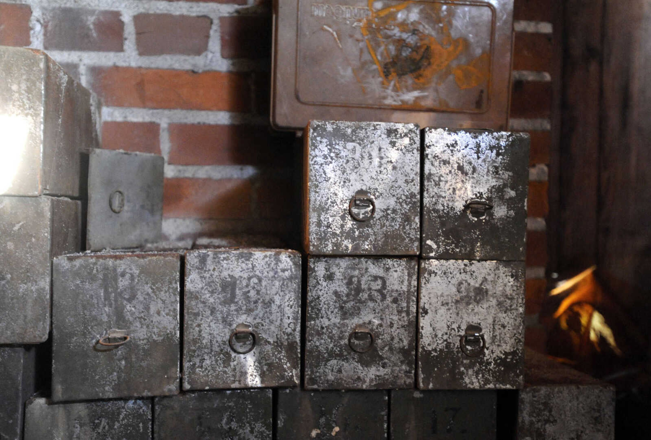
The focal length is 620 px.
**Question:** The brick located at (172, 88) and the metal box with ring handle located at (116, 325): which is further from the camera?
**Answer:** The brick.

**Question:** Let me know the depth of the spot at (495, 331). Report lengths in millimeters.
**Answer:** 609 mm.

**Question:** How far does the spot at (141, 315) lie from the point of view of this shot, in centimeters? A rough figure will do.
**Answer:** 59 cm.

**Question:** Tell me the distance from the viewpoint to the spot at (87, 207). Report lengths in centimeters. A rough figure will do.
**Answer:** 66 cm.

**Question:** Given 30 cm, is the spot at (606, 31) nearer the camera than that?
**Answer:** No.

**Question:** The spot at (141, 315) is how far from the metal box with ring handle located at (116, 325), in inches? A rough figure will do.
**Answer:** 1 in.

